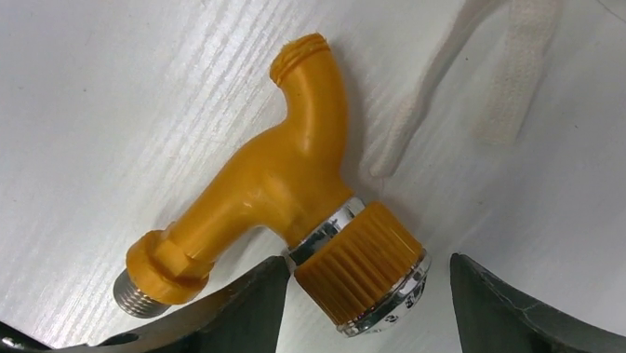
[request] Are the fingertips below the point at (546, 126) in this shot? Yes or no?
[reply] yes
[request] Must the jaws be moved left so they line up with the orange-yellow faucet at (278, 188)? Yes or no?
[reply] yes
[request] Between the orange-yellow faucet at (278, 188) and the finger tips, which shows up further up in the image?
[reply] the orange-yellow faucet at (278, 188)
